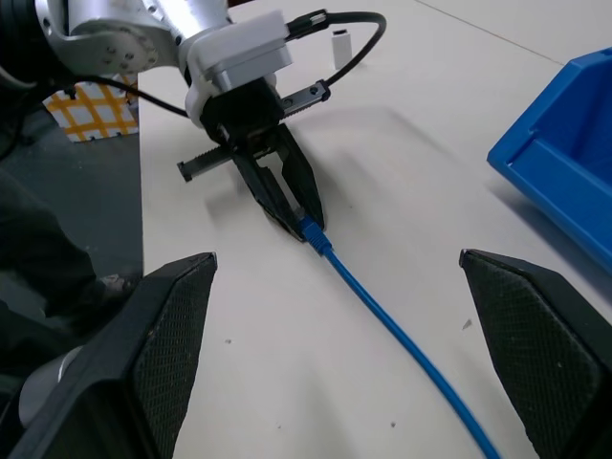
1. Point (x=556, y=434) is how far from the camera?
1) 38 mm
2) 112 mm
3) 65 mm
3) 65 mm
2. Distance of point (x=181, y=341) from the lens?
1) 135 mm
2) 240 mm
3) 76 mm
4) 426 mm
3) 76 mm
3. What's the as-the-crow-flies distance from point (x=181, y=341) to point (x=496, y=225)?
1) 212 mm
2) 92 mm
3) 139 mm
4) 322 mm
1) 212 mm
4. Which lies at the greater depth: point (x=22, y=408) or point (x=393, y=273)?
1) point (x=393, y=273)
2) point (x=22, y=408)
2) point (x=22, y=408)
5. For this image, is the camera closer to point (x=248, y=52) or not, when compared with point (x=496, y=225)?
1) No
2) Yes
2) Yes
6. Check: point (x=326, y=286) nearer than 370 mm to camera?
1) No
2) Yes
2) Yes
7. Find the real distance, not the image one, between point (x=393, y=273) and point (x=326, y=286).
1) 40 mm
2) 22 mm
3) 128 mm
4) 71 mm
1) 40 mm
